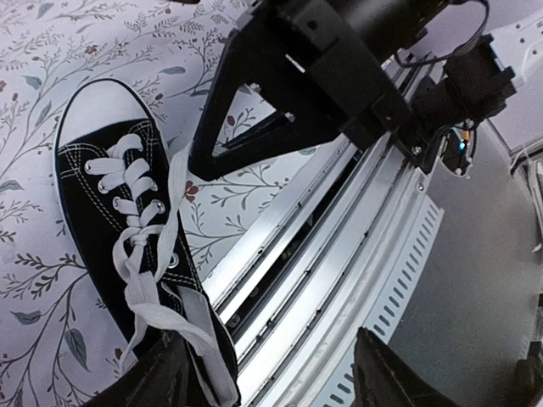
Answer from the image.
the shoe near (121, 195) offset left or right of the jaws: Left 9.3 cm.
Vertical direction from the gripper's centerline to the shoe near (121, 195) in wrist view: Up.
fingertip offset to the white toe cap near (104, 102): Left 11.9 cm / up 7.4 cm / forward 12.7 cm.
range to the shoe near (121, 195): 16.6 cm.
